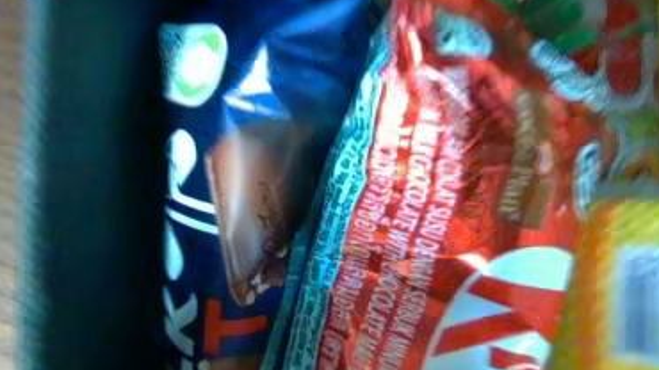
Q: What distance is the red KitKat packet seen at (456,274) from the camera at? Measure in centimeters.
A: I'd say 6.2 centimetres.
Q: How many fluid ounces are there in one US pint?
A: 16 US fluid ounces
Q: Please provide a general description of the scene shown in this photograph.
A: The photograph presents a blurry close view of brightly coloured, shiny snack packaging placed closely together. The printed text on the packaging appears sideways, and a dark vertical edge runs along the left side of the view.
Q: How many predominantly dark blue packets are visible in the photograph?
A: One packet
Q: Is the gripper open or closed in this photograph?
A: This cannot be determined, as the jaws of the gripper cannot be clearly made out.
